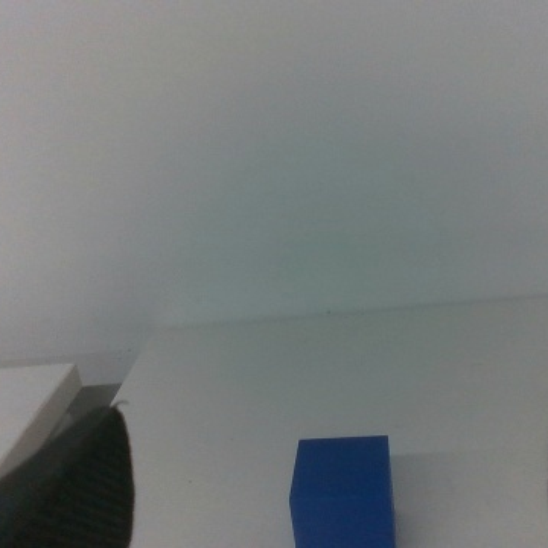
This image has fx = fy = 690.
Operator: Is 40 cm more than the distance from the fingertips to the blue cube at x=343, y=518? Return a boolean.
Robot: True
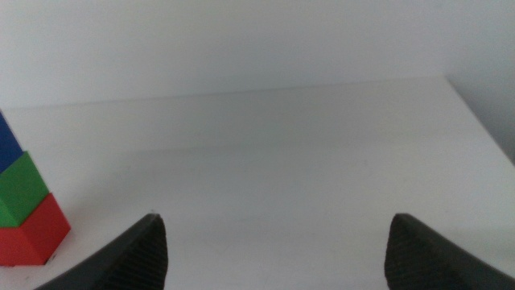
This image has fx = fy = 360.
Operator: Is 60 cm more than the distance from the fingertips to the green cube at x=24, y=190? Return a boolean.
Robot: True
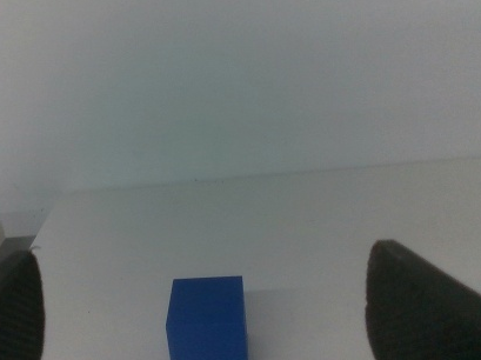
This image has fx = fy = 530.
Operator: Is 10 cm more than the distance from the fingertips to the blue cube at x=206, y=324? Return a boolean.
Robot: False
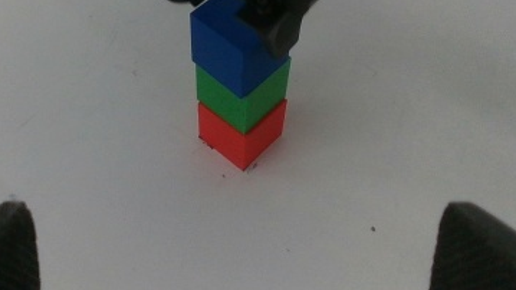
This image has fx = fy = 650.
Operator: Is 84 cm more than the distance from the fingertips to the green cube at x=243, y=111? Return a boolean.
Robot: True
